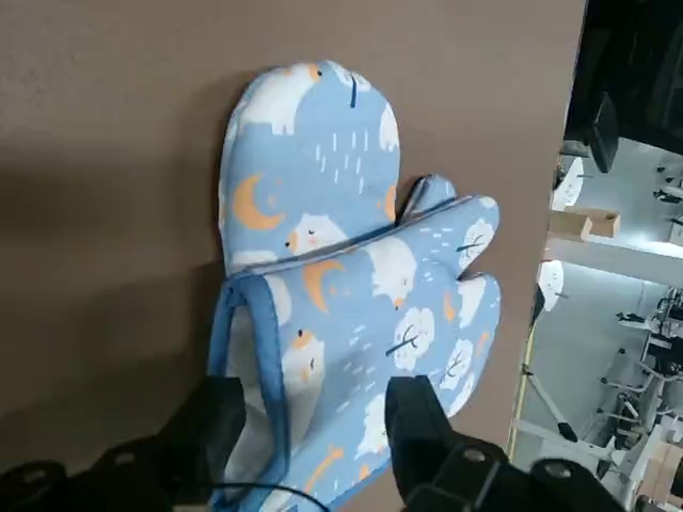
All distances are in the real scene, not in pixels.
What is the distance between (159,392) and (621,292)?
15.231 feet

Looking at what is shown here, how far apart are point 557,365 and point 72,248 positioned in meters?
3.494

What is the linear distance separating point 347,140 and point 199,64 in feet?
0.233

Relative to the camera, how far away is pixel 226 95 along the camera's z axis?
174 millimetres

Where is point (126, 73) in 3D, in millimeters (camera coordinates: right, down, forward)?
(-79, -68, 147)

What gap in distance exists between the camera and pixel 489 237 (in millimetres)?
284

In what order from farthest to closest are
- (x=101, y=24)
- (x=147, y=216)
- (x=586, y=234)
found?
1. (x=586, y=234)
2. (x=147, y=216)
3. (x=101, y=24)

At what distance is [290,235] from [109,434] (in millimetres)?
115

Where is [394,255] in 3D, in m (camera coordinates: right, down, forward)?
(0.025, -0.003, 0.210)

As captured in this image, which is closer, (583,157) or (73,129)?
(73,129)

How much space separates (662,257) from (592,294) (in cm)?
187.9

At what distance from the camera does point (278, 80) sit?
0.544 ft

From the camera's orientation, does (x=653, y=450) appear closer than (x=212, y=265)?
No

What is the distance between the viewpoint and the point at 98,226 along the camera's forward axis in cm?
15.3

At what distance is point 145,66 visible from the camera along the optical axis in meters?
0.151

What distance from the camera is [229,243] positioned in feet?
0.567

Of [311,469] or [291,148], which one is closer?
[291,148]

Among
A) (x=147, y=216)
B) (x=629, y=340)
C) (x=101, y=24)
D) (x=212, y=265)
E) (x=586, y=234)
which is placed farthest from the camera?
(x=629, y=340)

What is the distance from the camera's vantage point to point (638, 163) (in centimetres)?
327.9

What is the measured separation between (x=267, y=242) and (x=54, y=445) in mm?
115

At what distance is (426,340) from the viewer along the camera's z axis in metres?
0.249

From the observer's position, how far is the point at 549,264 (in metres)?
2.096

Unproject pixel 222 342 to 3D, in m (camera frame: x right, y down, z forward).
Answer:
(-0.049, 0.033, 0.164)
